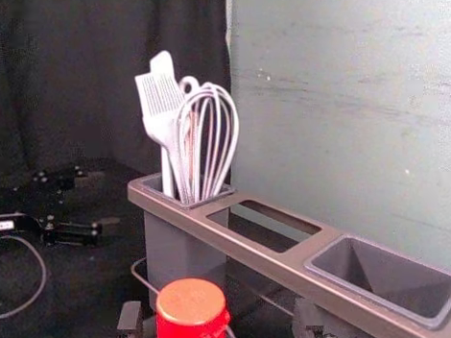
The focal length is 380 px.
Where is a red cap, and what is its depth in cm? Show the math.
Pixel: (191, 305)
Edge pixels: (156, 322), (228, 322)
Size in the image = 228 - 156 = 72 px
Actual size: about 2.9 cm
Depth = focal length * actual size / size in the image = 380 * 2.9 / 72 = 15.3 cm
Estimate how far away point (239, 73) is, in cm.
92.8
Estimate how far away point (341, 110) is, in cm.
76.2
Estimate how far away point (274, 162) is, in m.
0.917
